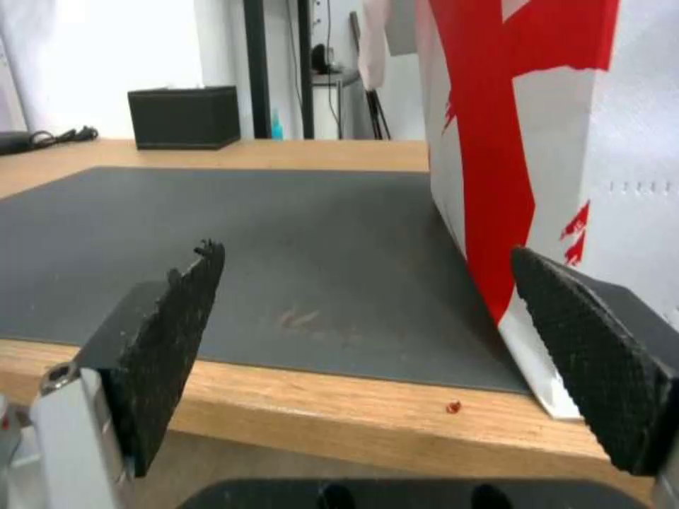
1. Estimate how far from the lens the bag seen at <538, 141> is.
Roughly 17.8 cm.
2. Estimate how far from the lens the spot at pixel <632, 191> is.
Roughly 16.2 cm.
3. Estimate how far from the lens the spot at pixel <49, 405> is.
Roughly 6.4 cm.
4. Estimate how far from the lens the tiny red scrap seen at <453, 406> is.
Roughly 20.3 cm.
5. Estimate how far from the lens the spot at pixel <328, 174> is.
Roughly 57.0 cm.
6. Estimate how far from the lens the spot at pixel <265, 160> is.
Roughly 66.6 cm.
